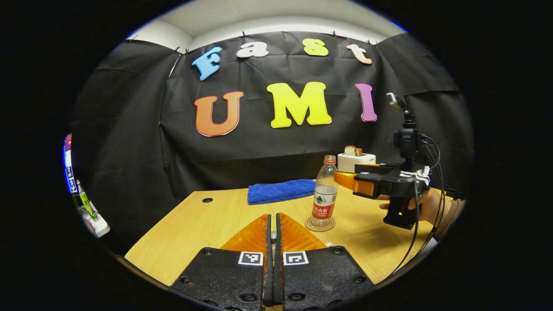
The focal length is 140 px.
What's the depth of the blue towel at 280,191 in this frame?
58.4 centimeters
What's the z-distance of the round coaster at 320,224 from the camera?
33.8 centimeters
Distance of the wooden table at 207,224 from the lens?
36.1 centimeters
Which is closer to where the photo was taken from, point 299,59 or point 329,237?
point 329,237
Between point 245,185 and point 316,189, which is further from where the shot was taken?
point 245,185
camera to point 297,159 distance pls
72.3 centimeters
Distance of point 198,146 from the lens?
68.9 centimeters
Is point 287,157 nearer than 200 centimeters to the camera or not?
yes
